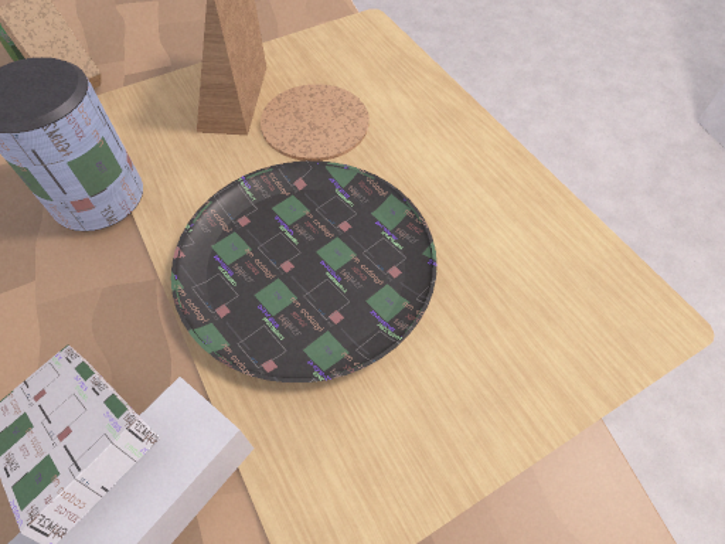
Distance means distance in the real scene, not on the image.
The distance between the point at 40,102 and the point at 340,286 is 23 cm.
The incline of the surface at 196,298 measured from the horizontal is 23°.
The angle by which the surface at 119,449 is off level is 60°.
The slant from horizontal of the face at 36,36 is 43°.
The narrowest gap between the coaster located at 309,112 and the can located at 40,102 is 11 cm.
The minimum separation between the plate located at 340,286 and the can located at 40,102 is 6 cm.
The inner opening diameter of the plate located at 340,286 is 19 cm.
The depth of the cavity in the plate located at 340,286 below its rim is 1 cm.
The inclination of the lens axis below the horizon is 58°.
